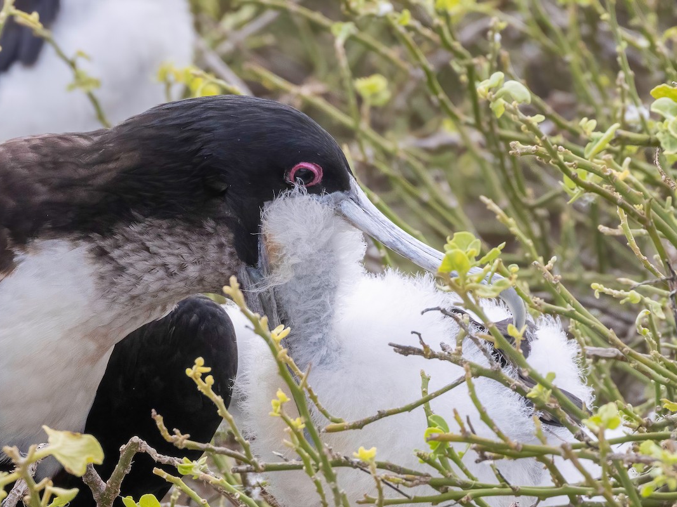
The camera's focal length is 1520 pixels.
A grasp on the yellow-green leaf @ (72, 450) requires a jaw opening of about 2 cm.
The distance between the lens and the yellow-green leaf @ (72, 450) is 73 cm.
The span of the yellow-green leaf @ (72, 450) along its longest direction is 3 cm.
